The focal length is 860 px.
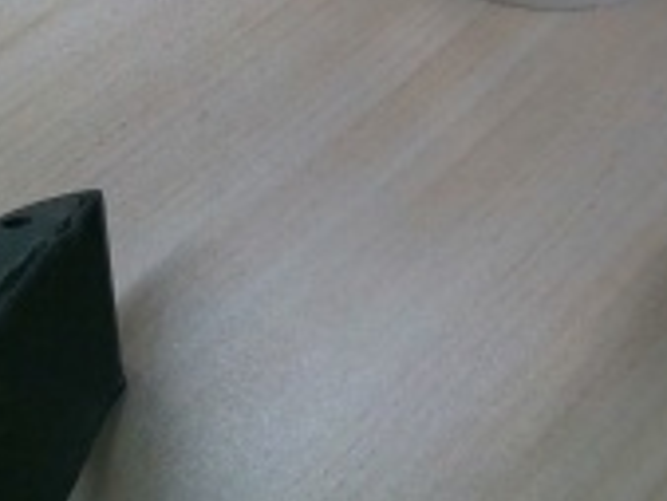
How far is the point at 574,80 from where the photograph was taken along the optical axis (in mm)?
124

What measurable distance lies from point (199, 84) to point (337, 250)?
35mm

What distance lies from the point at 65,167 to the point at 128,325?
0.088 ft

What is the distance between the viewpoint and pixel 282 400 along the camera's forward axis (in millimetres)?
108

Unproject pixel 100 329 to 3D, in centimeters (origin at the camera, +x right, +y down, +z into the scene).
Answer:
(-2.4, 0.8, 8.9)

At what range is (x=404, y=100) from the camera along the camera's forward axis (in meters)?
0.12

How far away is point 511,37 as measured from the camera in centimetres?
12.9

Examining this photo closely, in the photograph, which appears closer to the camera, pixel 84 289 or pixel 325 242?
pixel 84 289

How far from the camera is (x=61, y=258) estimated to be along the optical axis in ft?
0.26

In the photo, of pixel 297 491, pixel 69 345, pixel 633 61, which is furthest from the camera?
pixel 633 61

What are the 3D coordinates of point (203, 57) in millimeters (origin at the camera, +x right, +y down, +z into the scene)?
(-20, -30, 131)

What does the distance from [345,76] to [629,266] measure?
5.0 centimetres

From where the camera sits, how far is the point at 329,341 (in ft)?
0.36

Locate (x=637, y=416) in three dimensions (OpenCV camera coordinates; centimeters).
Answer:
(3.7, 2.0, 10.4)

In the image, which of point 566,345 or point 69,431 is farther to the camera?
point 566,345

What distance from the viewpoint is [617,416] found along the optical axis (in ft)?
0.34

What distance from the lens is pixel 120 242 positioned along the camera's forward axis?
11.9cm

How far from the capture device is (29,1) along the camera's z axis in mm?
135

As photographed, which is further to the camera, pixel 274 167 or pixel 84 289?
pixel 274 167

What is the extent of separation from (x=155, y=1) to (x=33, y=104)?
0.03 m

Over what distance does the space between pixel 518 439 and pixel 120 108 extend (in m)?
0.07

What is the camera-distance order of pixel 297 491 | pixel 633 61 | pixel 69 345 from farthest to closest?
pixel 633 61 > pixel 297 491 > pixel 69 345

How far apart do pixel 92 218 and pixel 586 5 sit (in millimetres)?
84
